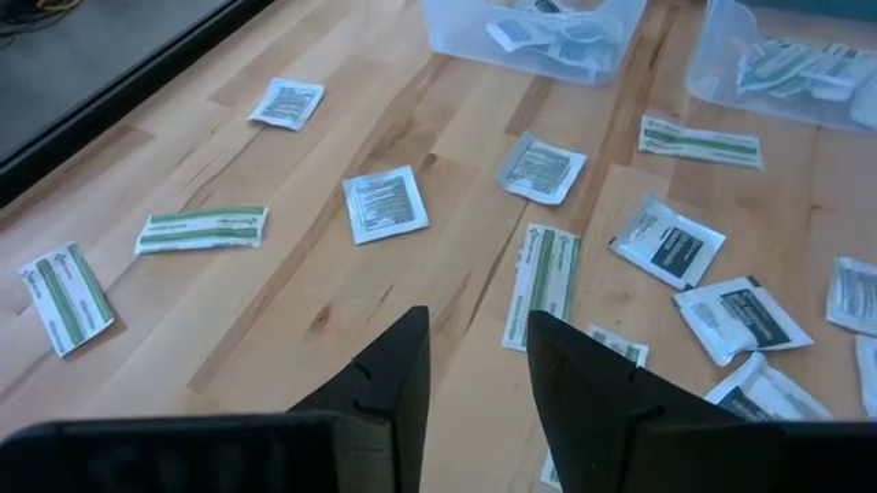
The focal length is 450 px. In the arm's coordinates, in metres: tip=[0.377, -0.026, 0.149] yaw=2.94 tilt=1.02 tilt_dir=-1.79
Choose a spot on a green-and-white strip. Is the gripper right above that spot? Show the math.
Green-and-white strip: pixel (59, 278)
Going straight down, the gripper lands at: (457, 464)
Gap right in the image ≈ -0.263 m
Gap up in the image ≈ 0.116 m
Image right, in the arm's axes = (cos(yaw), sin(yaw)) = (cos(2.94), sin(2.94)) = (-0.980, 0.200)
Image up, in the arm's axes = (-sin(yaw), cos(yaw)) = (-0.200, -0.980)
Move = gap right * image right + gap up * image up = -0.263 * (-0.980, 0.200) + 0.116 * (-0.200, -0.980) = (0.235, -0.166) m
Target = tip + move = (0.377, -0.026) + (0.235, -0.166) = (0.612, -0.192) m
Length of the move = sqrt(0.235^2 + (-0.166)^2) = 0.288 m
Lined up (within 0.02 m)? 0.288 >= 0.02, so no
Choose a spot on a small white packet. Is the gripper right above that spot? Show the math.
Small white packet: pixel (735, 317)
Going straight down, the gripper lands at: (457, 464)
Gap right in the image ≈ 0.161 m
Gap up in the image ≈ 0.075 m
Image right, in the arm's axes = (cos(yaw), sin(yaw)) = (cos(2.94), sin(2.94)) = (-0.980, 0.200)
Image up, in the arm's axes = (-sin(yaw), cos(yaw)) = (-0.200, -0.980)
Move = gap right * image right + gap up * image up = 0.161 * (-0.980, 0.200) + 0.075 * (-0.200, -0.980) = (-0.173, -0.041) m
Target = tip + move = (0.377, -0.026) + (-0.173, -0.041) = (0.204, -0.067) m
Length of the move = sqrt((-0.173)^2 + (-0.041)^2) = 0.178 m
Lined up (within 0.02 m)? 0.178 >= 0.02, so no
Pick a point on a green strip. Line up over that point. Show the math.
Green strip: pixel (65, 308)
Going straight down, the gripper lands at: (457, 464)
Gap right in the image ≈ -0.247 m
Gap up in the image ≈ 0.092 m
Image right, in the arm's axes = (cos(yaw), sin(yaw)) = (cos(2.94), sin(2.94)) = (-0.980, 0.200)
Image up, in the arm's axes = (-sin(yaw), cos(yaw)) = (-0.200, -0.980)
Move = gap right * image right + gap up * image up = -0.247 * (-0.980, 0.200) + 0.092 * (-0.200, -0.980) = (0.224, -0.140) m
Target = tip + move = (0.377, -0.026) + (0.224, -0.140) = (0.601, -0.166) m
Length of the move = sqrt(0.224^2 + (-0.140)^2) = 0.264 m
Already lined up (within 0.02 m)? 0.264 >= 0.02, so no
